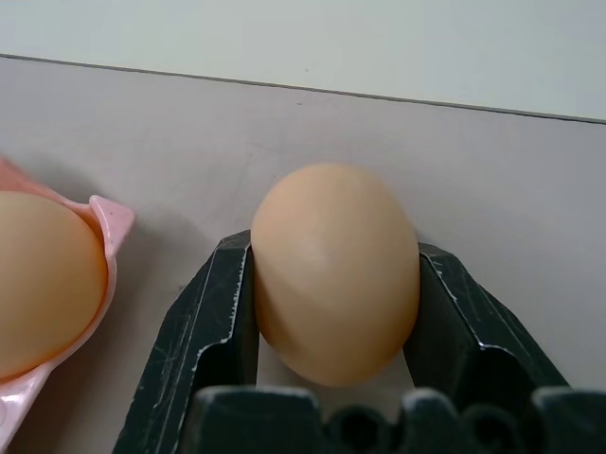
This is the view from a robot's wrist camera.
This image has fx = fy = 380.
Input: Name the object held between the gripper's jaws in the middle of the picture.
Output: A light brown egg
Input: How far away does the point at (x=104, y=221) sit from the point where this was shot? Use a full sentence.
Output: Looking through the camera, the point at (x=104, y=221) is about 9.0 cm away.
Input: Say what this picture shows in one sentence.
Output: A dark gripper holds a light brown egg between its jaws above a light grey surface, with another egg in a pink holder at the left.
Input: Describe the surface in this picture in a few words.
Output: A plain, light grey surface
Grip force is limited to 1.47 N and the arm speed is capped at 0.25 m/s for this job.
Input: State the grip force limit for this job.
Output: 1.47 N
